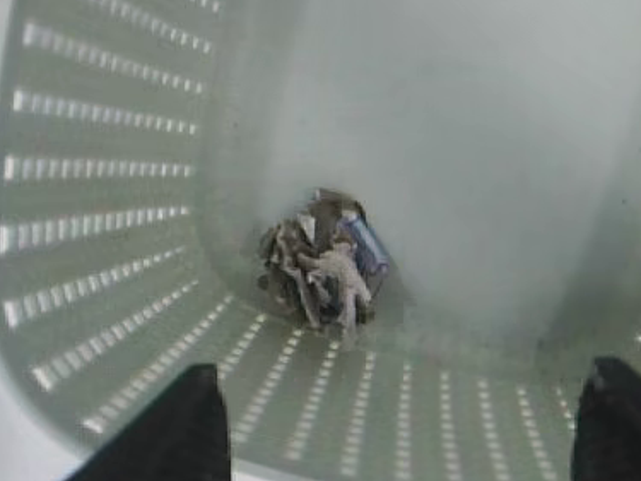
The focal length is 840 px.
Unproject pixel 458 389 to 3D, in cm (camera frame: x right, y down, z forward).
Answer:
(3.4, 3.7, 20.5)

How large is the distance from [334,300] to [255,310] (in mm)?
21

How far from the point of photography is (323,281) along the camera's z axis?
0.212m

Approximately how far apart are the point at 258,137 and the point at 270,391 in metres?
0.073

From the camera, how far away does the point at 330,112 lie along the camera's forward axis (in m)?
0.220

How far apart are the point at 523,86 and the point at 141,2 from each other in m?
0.098

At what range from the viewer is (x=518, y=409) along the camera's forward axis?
0.198 m

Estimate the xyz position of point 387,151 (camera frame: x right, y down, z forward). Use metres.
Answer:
(0.018, -0.023, 0.220)

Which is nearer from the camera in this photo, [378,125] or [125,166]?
[125,166]

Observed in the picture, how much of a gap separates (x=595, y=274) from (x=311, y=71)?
9.2 cm

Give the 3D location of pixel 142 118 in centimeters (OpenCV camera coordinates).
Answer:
(-3.9, -2.7, 19.2)

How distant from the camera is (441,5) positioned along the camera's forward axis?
216 millimetres

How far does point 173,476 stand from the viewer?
95mm

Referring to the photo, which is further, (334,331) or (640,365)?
(334,331)

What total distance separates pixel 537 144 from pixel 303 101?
6.3cm

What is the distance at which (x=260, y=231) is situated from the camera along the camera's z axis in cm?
22.3

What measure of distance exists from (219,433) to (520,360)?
12.4 centimetres

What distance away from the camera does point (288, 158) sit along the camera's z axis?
222mm

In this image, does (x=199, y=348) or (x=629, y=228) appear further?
(x=629, y=228)

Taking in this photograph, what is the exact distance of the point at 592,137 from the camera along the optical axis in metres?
0.214

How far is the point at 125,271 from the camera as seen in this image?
18.6 centimetres
